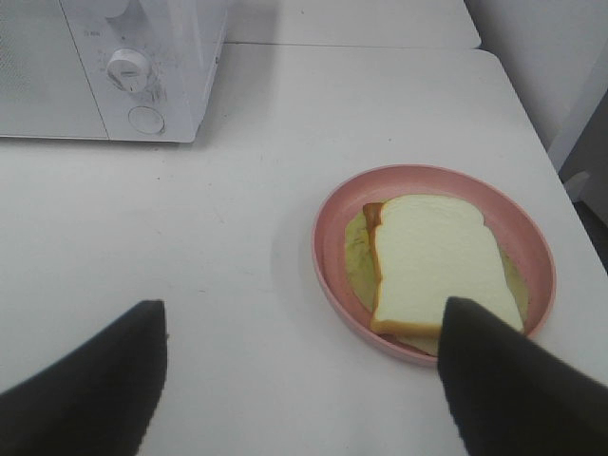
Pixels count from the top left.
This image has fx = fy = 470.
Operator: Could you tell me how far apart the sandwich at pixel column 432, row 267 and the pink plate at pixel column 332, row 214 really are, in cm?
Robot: ~10.9 cm
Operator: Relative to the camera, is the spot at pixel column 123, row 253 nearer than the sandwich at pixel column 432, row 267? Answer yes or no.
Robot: no
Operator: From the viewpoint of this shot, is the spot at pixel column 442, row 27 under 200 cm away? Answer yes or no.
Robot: yes
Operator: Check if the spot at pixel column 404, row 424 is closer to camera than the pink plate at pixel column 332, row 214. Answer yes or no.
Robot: yes
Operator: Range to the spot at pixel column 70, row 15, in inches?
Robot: I'd say 16.1 in.
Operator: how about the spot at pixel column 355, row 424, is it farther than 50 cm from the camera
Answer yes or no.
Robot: no
